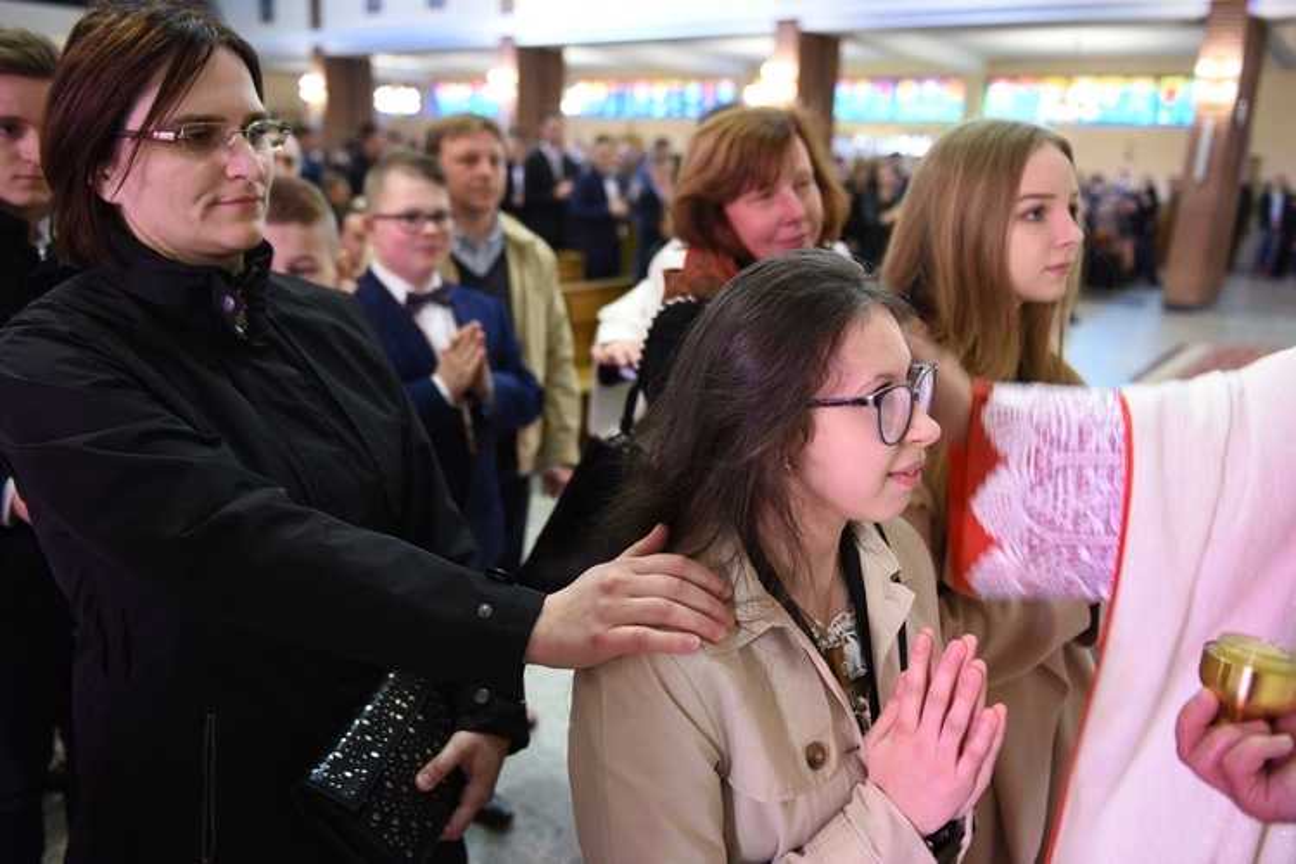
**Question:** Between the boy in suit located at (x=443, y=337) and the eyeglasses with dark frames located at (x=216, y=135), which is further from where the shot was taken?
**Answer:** the boy in suit

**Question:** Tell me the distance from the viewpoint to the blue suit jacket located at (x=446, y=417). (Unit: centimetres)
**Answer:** 204 cm

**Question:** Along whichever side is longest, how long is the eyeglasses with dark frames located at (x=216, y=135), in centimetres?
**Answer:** 16 cm

